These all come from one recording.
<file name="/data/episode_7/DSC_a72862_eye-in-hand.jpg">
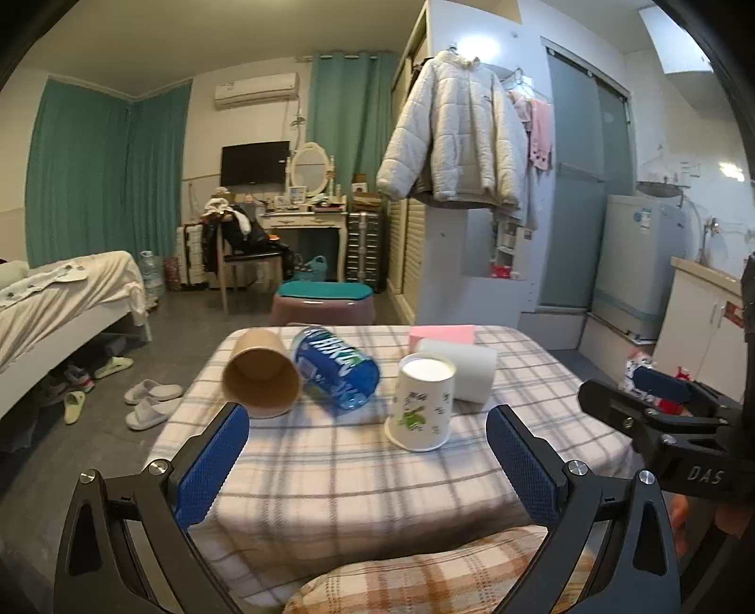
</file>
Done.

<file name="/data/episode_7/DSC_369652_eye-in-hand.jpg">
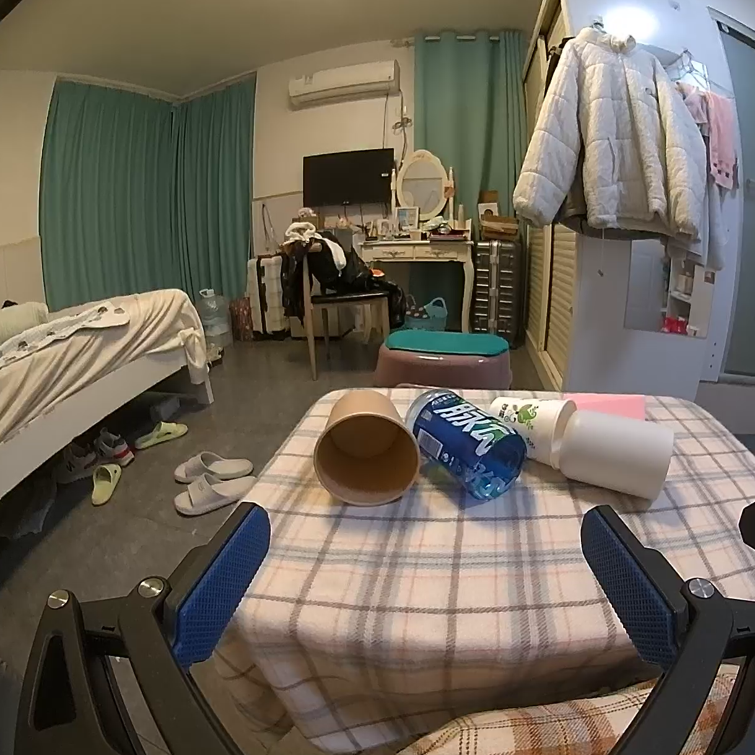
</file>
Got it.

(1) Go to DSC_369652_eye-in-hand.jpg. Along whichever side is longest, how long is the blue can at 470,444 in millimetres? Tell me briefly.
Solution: I'd guess 123 millimetres.
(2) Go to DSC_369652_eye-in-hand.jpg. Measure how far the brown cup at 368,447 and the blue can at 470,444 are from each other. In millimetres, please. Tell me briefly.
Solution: Estimated: 121 millimetres.
